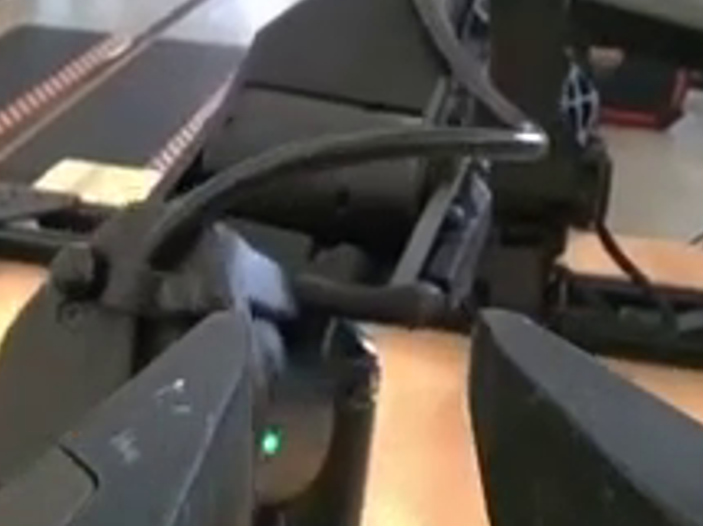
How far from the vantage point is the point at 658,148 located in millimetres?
3271

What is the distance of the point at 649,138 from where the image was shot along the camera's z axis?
3.35m

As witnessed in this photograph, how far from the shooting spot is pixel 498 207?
2.128 ft

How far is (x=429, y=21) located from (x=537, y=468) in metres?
0.23

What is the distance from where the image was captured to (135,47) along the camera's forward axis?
390.2cm

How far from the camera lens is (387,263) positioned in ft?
0.92

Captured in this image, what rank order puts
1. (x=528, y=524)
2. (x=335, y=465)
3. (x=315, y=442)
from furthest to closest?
1. (x=335, y=465)
2. (x=315, y=442)
3. (x=528, y=524)

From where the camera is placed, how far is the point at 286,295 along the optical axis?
24.7cm

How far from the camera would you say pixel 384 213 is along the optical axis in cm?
27.8

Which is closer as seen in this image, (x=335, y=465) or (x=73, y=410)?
(x=73, y=410)

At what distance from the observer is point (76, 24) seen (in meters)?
4.10

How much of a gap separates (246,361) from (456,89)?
8.06 inches

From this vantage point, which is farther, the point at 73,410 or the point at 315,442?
the point at 315,442

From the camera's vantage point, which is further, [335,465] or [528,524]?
[335,465]

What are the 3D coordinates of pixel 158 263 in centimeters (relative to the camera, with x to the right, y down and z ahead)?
(-4.1, 0.0, 21.8)

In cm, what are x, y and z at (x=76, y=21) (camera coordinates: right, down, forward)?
(-111.3, -97.7, 414.5)

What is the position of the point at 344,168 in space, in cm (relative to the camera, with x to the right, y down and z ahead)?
(-0.2, -2.4, 27.0)

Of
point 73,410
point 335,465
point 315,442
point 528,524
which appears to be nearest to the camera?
point 528,524

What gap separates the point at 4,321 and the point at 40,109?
2.81 m

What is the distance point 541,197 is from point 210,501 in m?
0.58

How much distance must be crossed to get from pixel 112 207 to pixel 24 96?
9.178 feet

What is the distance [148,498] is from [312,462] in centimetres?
19.6

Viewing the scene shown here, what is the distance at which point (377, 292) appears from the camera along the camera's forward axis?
265 mm
